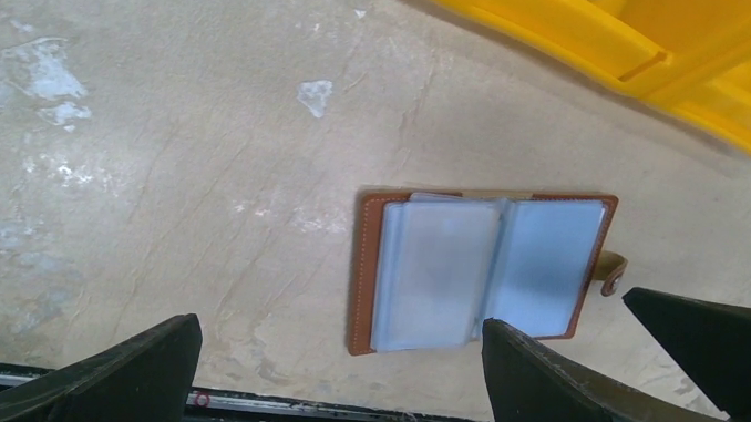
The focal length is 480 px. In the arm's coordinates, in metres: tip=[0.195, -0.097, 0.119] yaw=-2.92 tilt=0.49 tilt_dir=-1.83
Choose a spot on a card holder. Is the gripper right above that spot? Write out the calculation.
Card holder: at (469, 256)
Spot straight below the gripper: (294, 211)
Error right in the picture: about 0.097 m
Error up in the picture: about -0.030 m
Picture right, in the arm's axes = (cos(yaw), sin(yaw)) = (cos(-2.92), sin(-2.92)) = (-0.976, -0.220)
Picture up, in the arm's axes = (-sin(yaw), cos(yaw)) = (0.220, -0.976)
Move = error right * picture right + error up * picture up = 0.097 * (-0.976, -0.220) + (-0.030) * (0.220, -0.976) = (-0.101, 0.008) m
Goal = tip + move = (0.195, -0.097) + (-0.101, 0.008) = (0.094, -0.089) m
Distance to move = sqrt((-0.101)^2 + 0.008^2) = 0.101 m
Lined up (within 0.02 m)? 0.101 >= 0.02, so no
